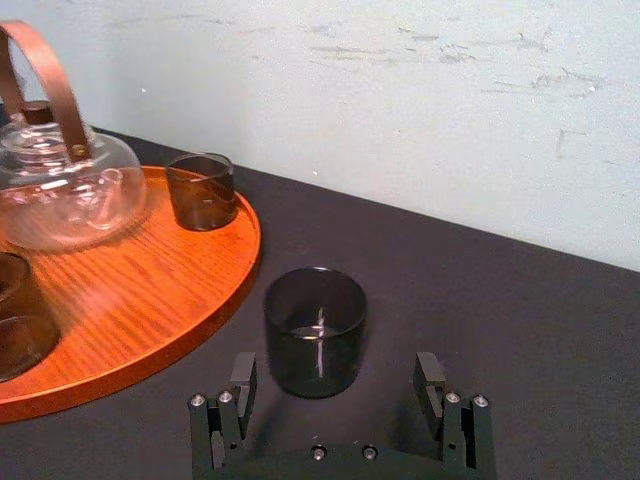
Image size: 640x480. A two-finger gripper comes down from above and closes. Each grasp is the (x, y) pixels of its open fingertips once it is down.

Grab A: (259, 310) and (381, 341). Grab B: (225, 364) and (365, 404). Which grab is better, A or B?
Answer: A

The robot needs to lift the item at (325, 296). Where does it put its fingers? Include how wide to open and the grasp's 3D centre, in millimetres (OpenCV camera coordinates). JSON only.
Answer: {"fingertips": [[249, 329], [379, 333]], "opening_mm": 88, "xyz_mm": [-5, 58, 266]}

